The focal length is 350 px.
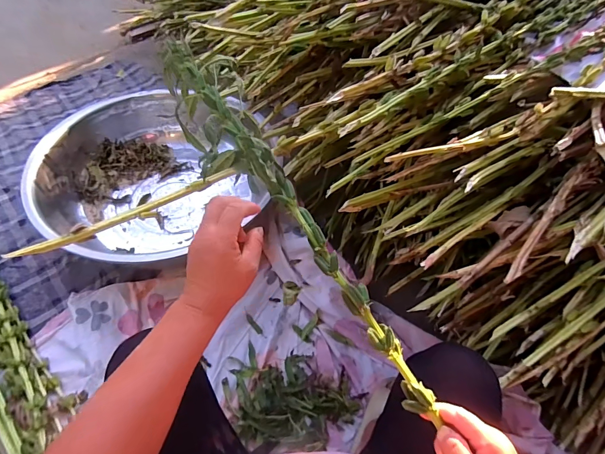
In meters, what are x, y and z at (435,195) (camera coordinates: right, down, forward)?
(0.251, -0.060, 0.657)

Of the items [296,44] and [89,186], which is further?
[89,186]

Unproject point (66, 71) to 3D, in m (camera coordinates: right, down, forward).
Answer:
(-1.113, -0.736, 1.644)

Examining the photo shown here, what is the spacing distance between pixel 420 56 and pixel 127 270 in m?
0.867

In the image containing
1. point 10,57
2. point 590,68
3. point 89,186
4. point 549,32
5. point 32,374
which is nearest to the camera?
point 590,68

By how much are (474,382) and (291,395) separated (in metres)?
0.426

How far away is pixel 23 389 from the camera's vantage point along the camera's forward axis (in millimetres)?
734

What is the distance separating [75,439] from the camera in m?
0.255

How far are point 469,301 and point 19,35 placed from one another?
240.2 centimetres

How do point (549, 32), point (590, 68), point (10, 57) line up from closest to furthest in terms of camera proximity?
1. point (590, 68)
2. point (549, 32)
3. point (10, 57)

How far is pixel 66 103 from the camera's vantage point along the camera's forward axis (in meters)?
1.458

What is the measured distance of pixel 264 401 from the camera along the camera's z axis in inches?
30.80

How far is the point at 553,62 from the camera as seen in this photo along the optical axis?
0.587m

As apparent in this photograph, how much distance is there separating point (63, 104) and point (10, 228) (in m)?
0.684

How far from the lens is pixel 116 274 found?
3.119ft

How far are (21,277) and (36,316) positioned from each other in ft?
0.417

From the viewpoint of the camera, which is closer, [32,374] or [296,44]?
[296,44]

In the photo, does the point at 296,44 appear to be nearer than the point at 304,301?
Yes

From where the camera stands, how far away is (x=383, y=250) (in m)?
0.995

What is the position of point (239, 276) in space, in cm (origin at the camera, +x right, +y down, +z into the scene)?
(-6.0, 4.7, 33.3)

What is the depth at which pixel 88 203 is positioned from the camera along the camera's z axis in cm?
107.1

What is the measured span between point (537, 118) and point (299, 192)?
25.27 inches

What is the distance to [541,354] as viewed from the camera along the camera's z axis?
1.733ft
